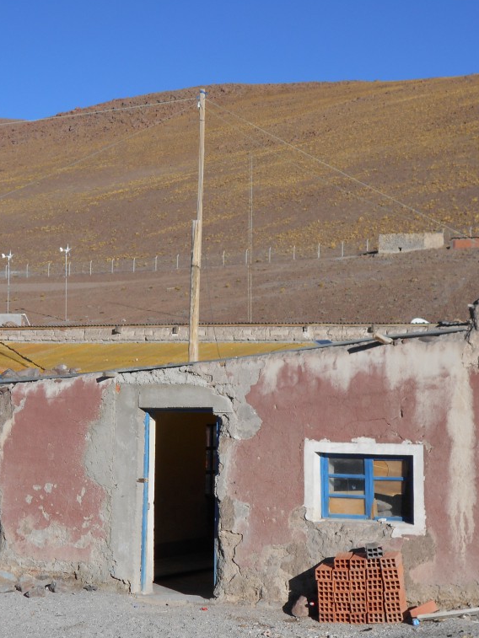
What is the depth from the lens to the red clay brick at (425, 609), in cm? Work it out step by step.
Edge pixels: (408, 613), (437, 604)
Physical size parallel to the image plane: about 29.9 cm
Size in the image = sqrt((437 - 408)^2 + (613 - 604)^2) = 30 px
Focal length: about 1040 px
Depth = focal length * physical size / size in the image = 1040 * 29.9 / 30 = 1036.5 cm
